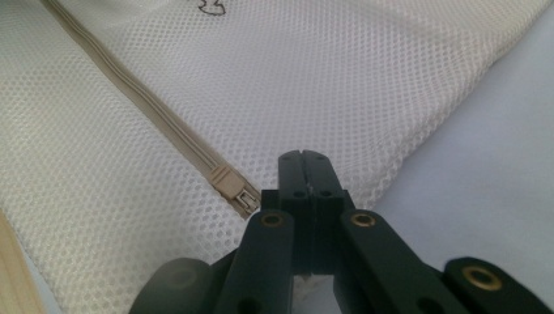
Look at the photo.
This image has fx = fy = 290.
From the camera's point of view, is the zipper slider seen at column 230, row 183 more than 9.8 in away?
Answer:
No.
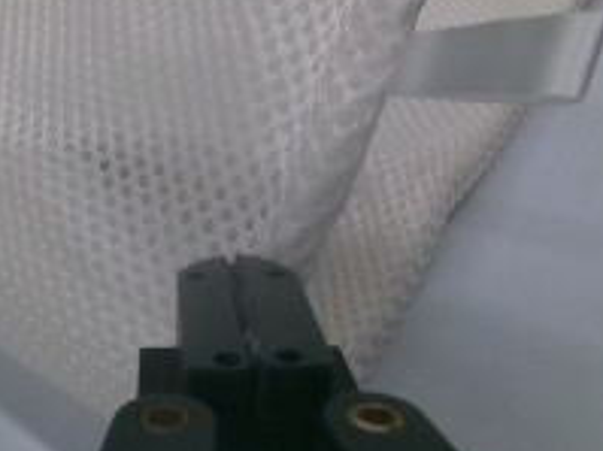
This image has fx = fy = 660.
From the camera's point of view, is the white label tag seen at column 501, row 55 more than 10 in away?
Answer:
No.
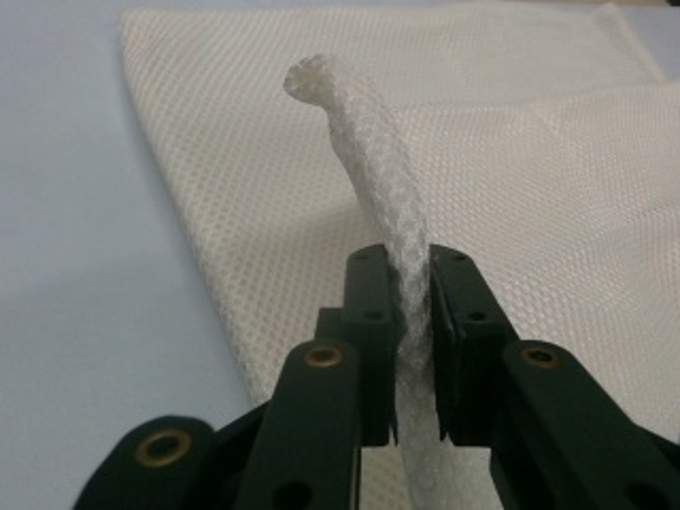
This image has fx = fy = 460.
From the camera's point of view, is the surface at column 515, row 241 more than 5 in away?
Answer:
Yes.
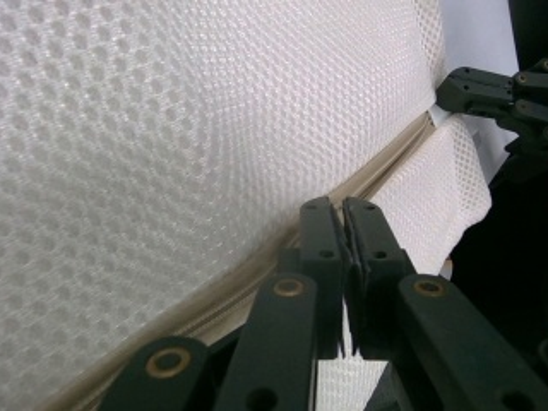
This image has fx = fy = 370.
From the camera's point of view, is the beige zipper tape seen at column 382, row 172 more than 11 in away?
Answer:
No.
